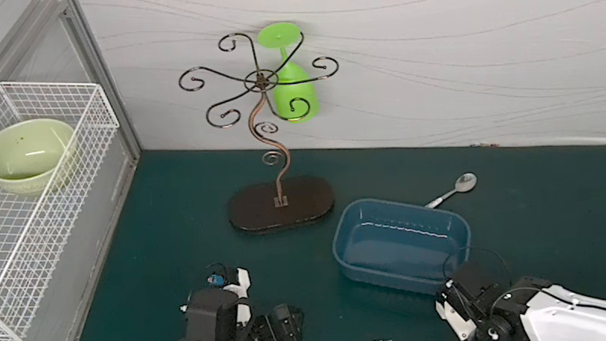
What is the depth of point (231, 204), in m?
1.12
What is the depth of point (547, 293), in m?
0.62
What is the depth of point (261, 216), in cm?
110.6
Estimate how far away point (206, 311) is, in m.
0.67
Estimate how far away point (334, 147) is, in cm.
122.4
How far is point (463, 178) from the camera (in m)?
1.17
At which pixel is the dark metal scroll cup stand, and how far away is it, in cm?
(260, 211), 109.3 cm
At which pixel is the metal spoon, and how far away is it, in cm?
(466, 181), 116.3 cm
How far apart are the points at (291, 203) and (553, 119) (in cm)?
60.8
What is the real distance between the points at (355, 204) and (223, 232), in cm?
28.0
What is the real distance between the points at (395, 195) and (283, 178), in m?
0.23
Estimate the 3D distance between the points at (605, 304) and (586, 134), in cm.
74.6
